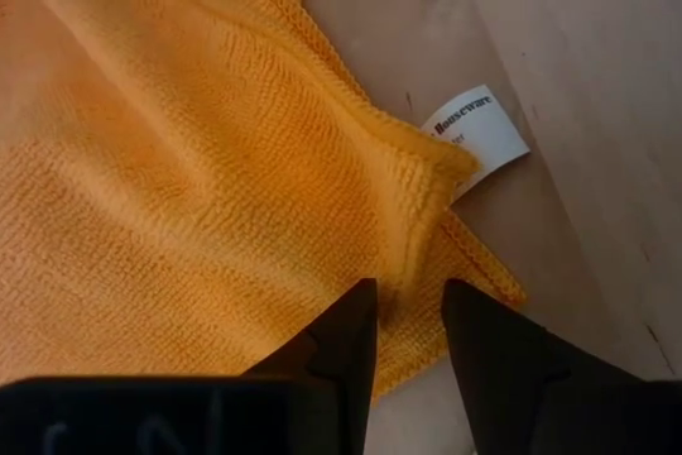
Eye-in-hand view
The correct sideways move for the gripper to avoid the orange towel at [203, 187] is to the right.
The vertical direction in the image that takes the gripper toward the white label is up.
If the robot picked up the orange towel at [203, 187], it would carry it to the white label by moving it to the right in the frame.
